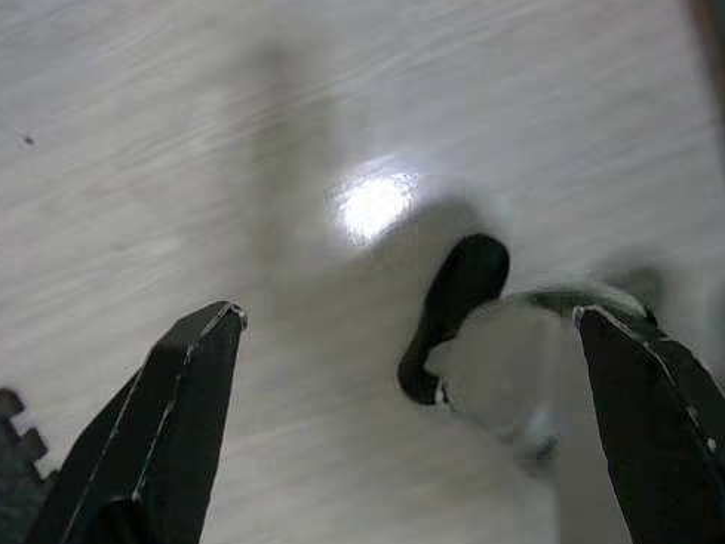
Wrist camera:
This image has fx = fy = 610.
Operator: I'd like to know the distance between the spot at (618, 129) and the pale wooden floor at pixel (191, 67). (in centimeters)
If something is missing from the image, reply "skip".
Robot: 42.1 cm
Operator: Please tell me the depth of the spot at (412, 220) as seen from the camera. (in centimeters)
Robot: 59.6 cm
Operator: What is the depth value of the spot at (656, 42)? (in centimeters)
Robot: 56.0 cm
